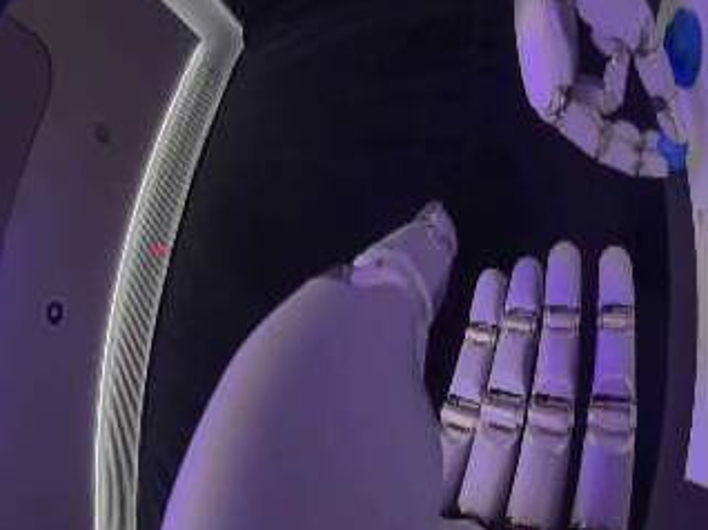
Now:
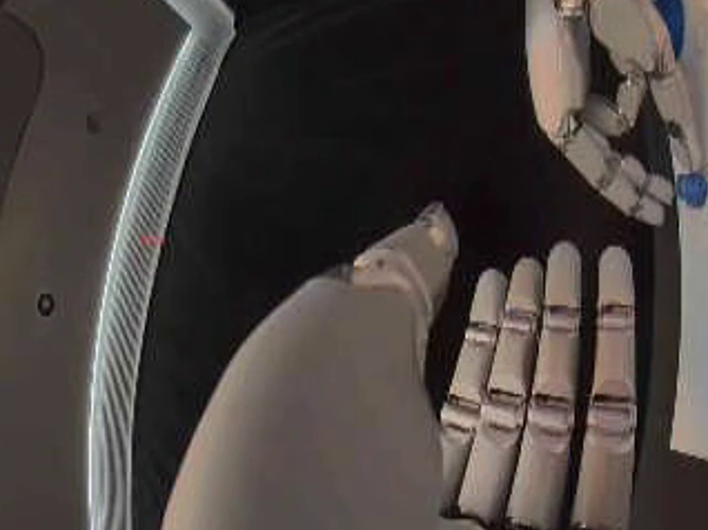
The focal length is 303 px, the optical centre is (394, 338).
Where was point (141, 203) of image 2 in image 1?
[150, 214]
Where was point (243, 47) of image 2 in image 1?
[252, 60]
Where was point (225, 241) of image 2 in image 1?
[234, 254]
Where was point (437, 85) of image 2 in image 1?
[447, 100]
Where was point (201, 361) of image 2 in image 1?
[209, 375]
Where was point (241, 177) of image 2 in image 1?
[250, 189]
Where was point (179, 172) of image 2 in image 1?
[188, 183]
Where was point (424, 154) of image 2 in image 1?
[434, 170]
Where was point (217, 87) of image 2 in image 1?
[226, 99]
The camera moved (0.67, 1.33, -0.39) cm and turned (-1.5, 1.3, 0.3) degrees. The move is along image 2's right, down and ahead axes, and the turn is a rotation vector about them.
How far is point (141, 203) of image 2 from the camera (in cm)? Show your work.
In image 1: (150, 214)
Lens distortion: too large to triangulate
Depth ~ 91.7 cm
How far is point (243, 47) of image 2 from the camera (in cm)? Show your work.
In image 1: (252, 60)
Lens distortion: too large to triangulate
Depth ~ 113.0 cm
